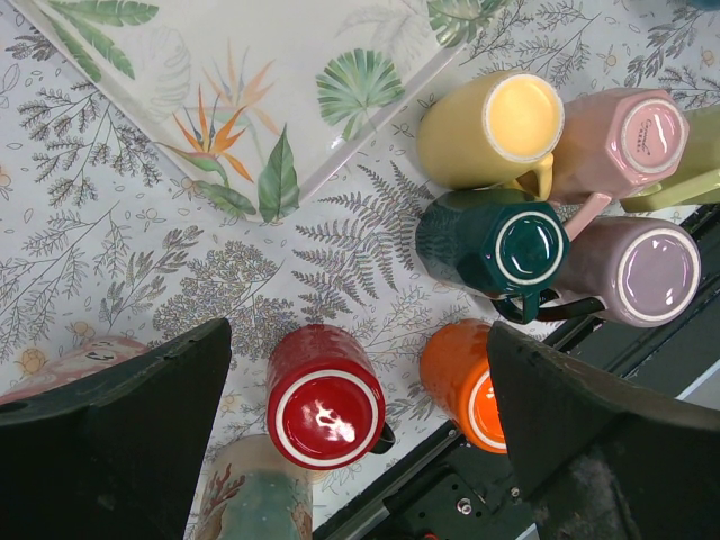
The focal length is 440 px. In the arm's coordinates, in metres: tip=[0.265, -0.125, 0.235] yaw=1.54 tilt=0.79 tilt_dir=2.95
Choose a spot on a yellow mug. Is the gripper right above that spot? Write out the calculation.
Yellow mug: at (493, 132)
Spot straight below the gripper: (315, 273)
Offset right in the picture ≈ 0.103 m
Offset up in the picture ≈ 0.098 m
Picture right, in the arm's axes = (cos(yaw), sin(yaw)) = (cos(1.54), sin(1.54)) = (0.031, 1.000)
Picture up, in the arm's axes = (-sin(yaw), cos(yaw)) = (-1.000, 0.031)
Move = offset right * picture right + offset up * picture up = 0.103 * (0.031, 1.000) + 0.098 * (-1.000, 0.031) = (-0.095, 0.106) m
Goal = tip + move = (0.265, -0.125) + (-0.095, 0.106) = (0.170, -0.019) m
Distance to move = sqrt((-0.095)^2 + 0.106^2) = 0.142 m
Lined up (within 0.02 m)? 0.142 >= 0.02, so no
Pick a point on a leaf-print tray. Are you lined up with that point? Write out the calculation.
Leaf-print tray: at (259, 95)
Spot straight below the gripper: (315, 273)
Offset right in the picture ≈ -0.045 m
Offset up in the picture ≈ 0.140 m
Picture right, in the arm's axes = (cos(yaw), sin(yaw)) = (cos(1.54), sin(1.54)) = (0.031, 1.000)
Picture up, in the arm's axes = (-sin(yaw), cos(yaw)) = (-1.000, 0.031)
Move = offset right * picture right + offset up * picture up = -0.045 * (0.031, 1.000) + 0.140 * (-1.000, 0.031) = (-0.141, -0.041) m
Goal = tip + move = (0.265, -0.125) + (-0.141, -0.041) = (0.124, -0.166) m
Distance to move = sqrt((-0.141)^2 + (-0.041)^2) = 0.147 m
Lined up (within 0.02 m)? 0.147 >= 0.02, so no
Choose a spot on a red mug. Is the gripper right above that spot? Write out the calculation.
Red mug: at (326, 399)
Spot straight below the gripper: (315, 273)
Offset right in the picture ≈ 0.002 m
Offset up in the picture ≈ -0.078 m
Picture right, in the arm's axes = (cos(yaw), sin(yaw)) = (cos(1.54), sin(1.54)) = (0.031, 1.000)
Picture up, in the arm's axes = (-sin(yaw), cos(yaw)) = (-1.000, 0.031)
Move = offset right * picture right + offset up * picture up = 0.002 * (0.031, 1.000) + (-0.078) * (-1.000, 0.031) = (0.078, 0.000) m
Goal = tip + move = (0.265, -0.125) + (0.078, 0.000) = (0.343, -0.125) m
Distance to move = sqrt(0.078^2 + 0.000^2) = 0.078 m
Lined up (within 0.02 m)? 0.078 >= 0.02, so no
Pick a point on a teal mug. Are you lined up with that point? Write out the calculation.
Teal mug: at (496, 244)
Spot straight below the gripper: (315, 273)
Offset right in the picture ≈ 0.104 m
Offset up in the picture ≈ 0.028 m
Picture right, in the arm's axes = (cos(yaw), sin(yaw)) = (cos(1.54), sin(1.54)) = (0.031, 1.000)
Picture up, in the arm's axes = (-sin(yaw), cos(yaw)) = (-1.000, 0.031)
Move = offset right * picture right + offset up * picture up = 0.104 * (0.031, 1.000) + 0.028 * (-1.000, 0.031) = (-0.025, 0.105) m
Goal = tip + move = (0.265, -0.125) + (-0.025, 0.105) = (0.240, -0.020) m
Distance to move = sqrt((-0.025)^2 + 0.105^2) = 0.108 m
Lined up (within 0.02 m)? 0.108 >= 0.02, so no
